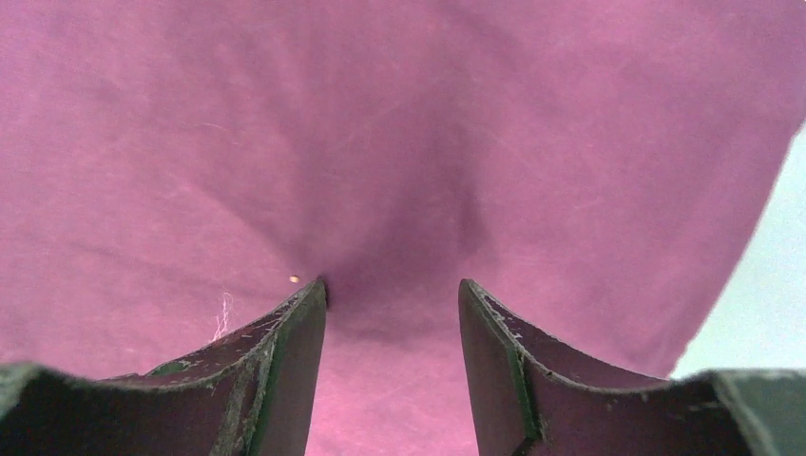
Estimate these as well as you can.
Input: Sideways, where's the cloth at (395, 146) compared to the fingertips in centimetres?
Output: 0.3 centimeters to the right
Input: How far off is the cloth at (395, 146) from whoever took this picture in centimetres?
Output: 14.0 centimeters
